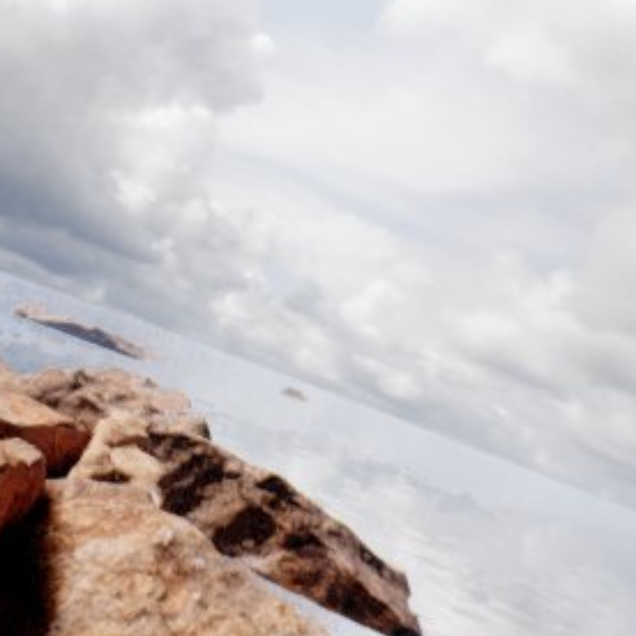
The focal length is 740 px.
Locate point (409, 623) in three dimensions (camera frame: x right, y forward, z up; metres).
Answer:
(8.15, 85.76, -31.05)

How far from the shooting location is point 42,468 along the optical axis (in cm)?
6039

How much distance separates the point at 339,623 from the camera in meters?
81.5

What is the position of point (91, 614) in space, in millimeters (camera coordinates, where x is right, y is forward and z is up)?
(-14969, 48513, -18549)

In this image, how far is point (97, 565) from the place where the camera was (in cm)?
5555

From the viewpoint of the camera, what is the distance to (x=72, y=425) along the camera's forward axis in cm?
7713

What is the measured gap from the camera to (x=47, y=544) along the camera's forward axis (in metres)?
57.1

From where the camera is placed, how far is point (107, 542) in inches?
2295

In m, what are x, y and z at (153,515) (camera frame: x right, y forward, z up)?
(-14.16, 62.16, -15.82)

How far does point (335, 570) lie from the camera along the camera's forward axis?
85946mm

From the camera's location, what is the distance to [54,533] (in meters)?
58.6

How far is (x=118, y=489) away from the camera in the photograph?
64.7 meters
